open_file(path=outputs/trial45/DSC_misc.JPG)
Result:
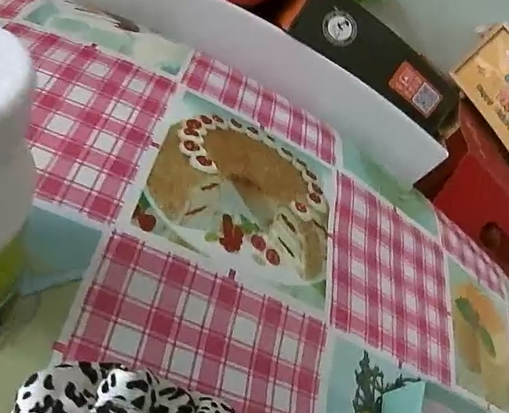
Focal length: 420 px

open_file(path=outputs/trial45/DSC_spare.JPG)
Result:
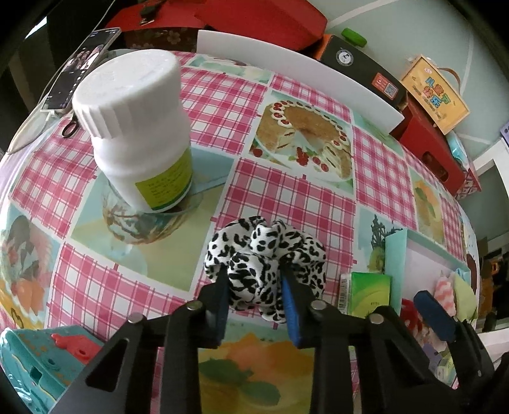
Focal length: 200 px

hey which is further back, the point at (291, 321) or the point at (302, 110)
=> The point at (302, 110)
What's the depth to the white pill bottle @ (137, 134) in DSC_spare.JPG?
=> 6.3 cm
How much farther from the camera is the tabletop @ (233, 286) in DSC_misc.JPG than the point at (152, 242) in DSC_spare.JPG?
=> 7.4 cm
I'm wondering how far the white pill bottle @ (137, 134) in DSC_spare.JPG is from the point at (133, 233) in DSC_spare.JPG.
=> 8.8 cm
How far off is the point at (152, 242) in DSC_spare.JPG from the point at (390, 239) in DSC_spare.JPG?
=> 21.6 cm
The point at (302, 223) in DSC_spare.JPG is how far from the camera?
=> 15.9 cm
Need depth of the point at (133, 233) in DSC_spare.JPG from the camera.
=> 12.5 cm
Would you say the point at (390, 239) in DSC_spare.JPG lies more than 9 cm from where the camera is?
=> Yes
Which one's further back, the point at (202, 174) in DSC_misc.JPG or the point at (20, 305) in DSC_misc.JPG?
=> The point at (202, 174) in DSC_misc.JPG
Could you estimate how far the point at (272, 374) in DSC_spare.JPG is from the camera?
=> 11.1 cm
